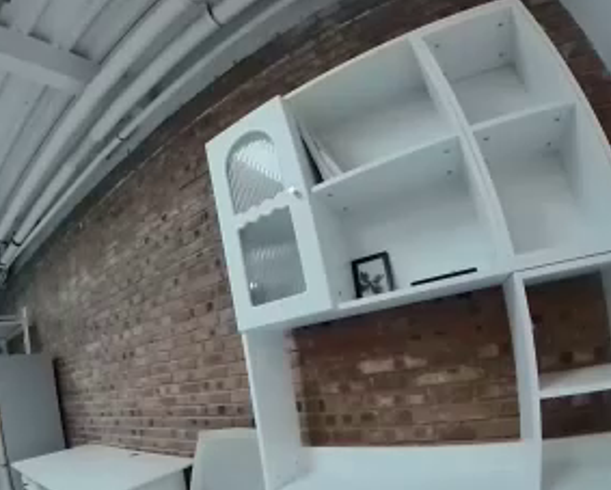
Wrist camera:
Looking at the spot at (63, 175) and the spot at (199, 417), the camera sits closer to the spot at (199, 417).
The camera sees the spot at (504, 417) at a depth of 0.9 m.
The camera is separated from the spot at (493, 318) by 0.9 m.
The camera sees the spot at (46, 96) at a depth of 1.6 m.
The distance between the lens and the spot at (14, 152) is 1.8 m.
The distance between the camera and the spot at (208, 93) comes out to 1.6 m.
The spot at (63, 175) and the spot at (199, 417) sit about 1.7 m from each other.
